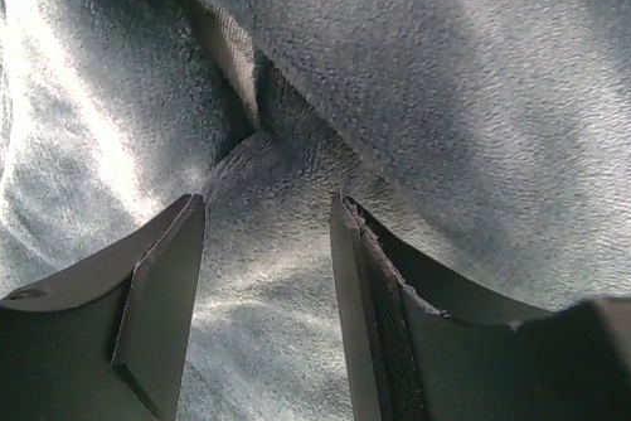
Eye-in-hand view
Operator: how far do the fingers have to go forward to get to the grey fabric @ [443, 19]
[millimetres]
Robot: 12
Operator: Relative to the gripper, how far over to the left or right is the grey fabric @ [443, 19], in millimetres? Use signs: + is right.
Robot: 41
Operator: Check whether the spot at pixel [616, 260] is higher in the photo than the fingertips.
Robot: no
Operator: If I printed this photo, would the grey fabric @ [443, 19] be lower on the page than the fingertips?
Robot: no
